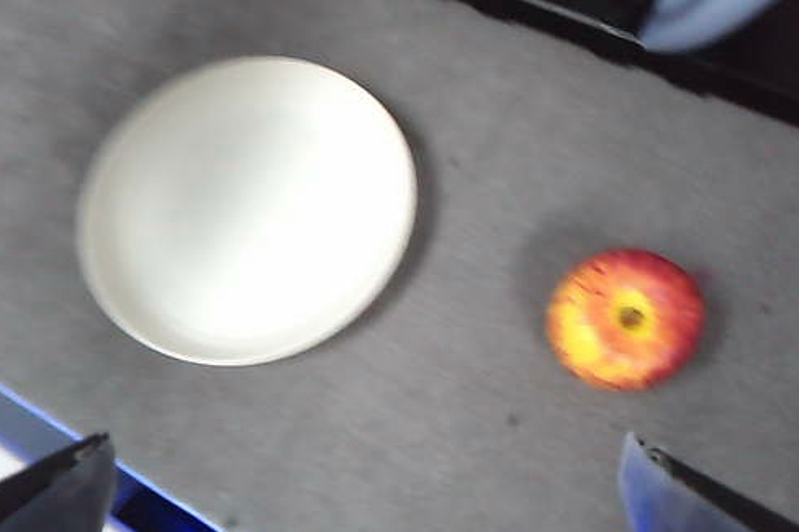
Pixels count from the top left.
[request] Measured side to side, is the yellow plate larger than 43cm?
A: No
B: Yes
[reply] A
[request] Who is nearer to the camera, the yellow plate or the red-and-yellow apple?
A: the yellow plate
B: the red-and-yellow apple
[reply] B
